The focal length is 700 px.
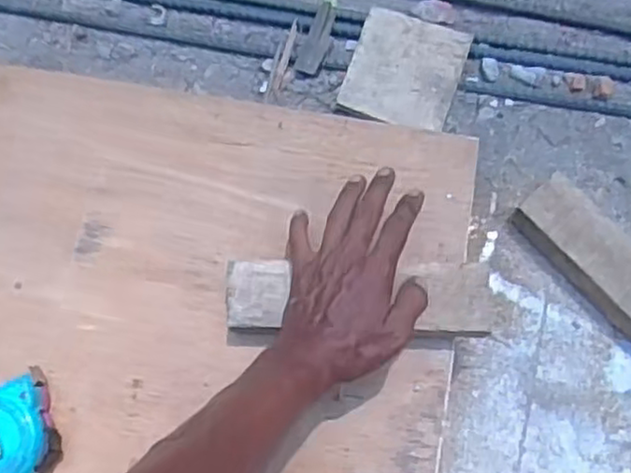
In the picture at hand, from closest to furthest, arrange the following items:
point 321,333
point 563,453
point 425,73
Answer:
point 321,333, point 563,453, point 425,73

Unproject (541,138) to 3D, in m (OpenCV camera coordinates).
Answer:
(0.221, -0.096, 0.681)

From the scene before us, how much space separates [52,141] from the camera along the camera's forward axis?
62.1cm

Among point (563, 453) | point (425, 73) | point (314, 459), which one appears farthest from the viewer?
point (425, 73)

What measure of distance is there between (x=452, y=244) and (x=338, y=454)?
0.635ft

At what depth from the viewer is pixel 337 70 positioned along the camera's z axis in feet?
2.31

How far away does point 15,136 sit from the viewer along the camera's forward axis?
625 mm

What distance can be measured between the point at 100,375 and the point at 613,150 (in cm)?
51.3

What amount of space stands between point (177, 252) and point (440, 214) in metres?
0.23

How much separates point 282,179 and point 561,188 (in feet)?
0.83

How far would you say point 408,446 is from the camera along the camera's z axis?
1.785ft

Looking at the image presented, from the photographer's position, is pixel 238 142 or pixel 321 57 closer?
pixel 238 142

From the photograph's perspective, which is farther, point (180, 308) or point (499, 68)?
point (499, 68)

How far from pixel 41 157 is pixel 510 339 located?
44.7 cm

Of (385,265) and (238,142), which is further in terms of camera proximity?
(238,142)

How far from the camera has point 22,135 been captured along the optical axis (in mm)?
625

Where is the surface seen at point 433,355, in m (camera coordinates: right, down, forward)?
(0.096, 0.097, 0.568)

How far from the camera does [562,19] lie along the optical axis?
0.71 meters

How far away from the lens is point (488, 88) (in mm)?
696

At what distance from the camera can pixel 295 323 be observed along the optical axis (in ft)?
1.61

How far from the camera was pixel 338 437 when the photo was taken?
0.55 meters

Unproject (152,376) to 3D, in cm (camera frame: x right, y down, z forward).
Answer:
(-13.1, 11.2, 56.8)

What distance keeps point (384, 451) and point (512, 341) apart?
0.17 metres
